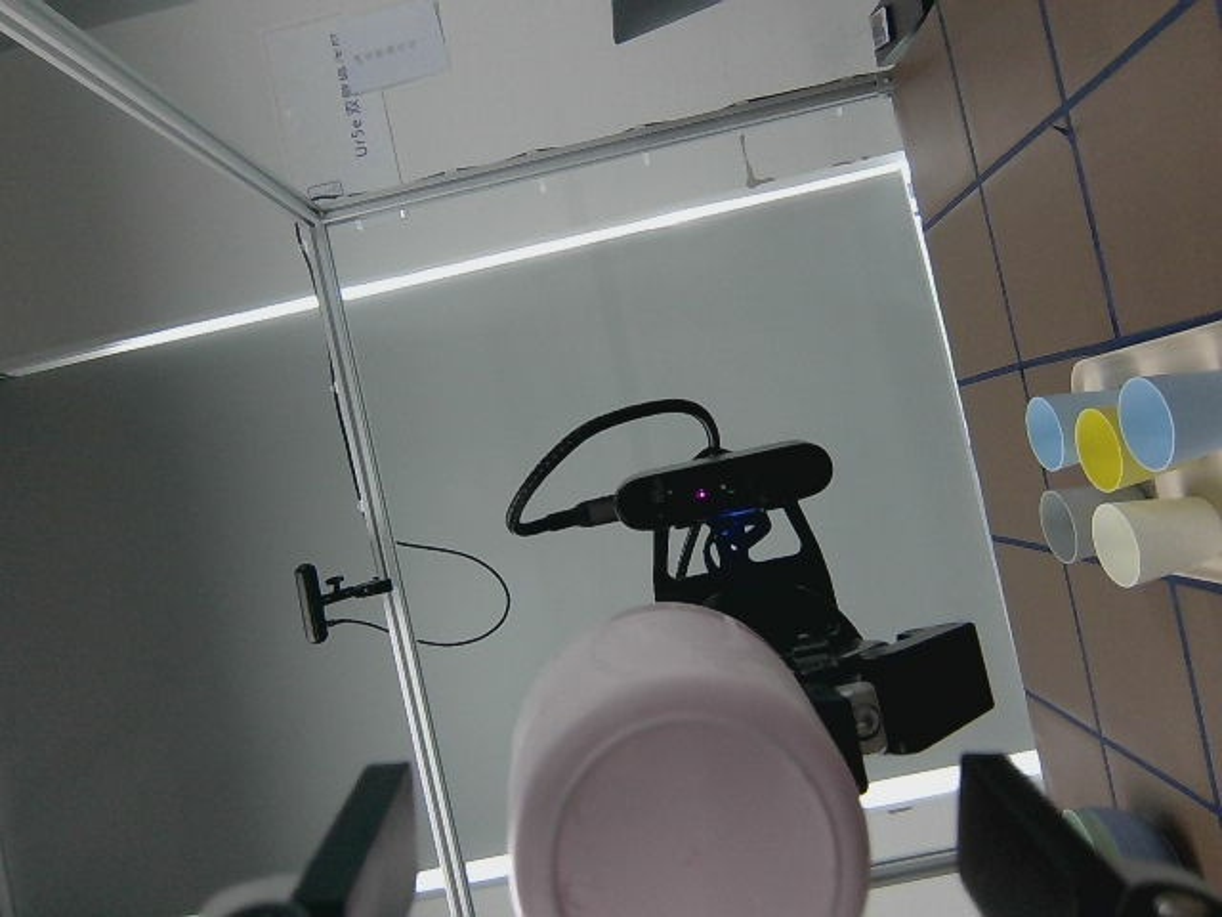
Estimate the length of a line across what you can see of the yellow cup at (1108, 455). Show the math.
Actual size: about 7.6 cm
Endpoints: (1083, 411), (1125, 485)
Apparent size = sqrt((1125 - 1083)^2 + (485 - 411)^2) = 85 px
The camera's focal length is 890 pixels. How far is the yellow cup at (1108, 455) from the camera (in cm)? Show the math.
Depth = focal length * actual size / apparent size = 890 * 7.6 / 85 = 79.6 cm
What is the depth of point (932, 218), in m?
1.287
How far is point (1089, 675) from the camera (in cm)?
110.8
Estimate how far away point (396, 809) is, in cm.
13.4
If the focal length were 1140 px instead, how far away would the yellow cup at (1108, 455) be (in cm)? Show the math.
Depth = focal length * actual size / apparent size = 1140 * 7.6 / 85 = 101.9 cm
